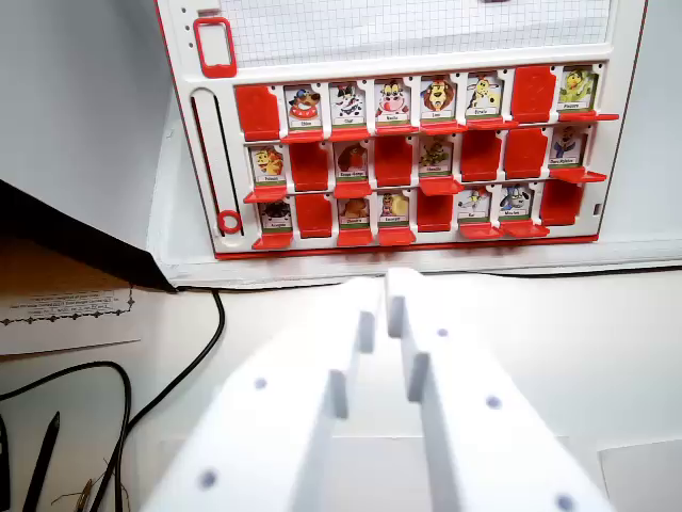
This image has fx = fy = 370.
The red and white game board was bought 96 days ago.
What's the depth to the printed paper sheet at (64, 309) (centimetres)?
31.5
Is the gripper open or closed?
The gripper is closed, or very nearly so.
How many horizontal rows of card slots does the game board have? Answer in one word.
Three
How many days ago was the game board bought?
96 days ago
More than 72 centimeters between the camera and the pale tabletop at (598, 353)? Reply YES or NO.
NO
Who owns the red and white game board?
I can't tell from the photo who owns the game board.
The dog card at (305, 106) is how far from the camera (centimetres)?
26.5
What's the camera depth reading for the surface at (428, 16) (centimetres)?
23.8
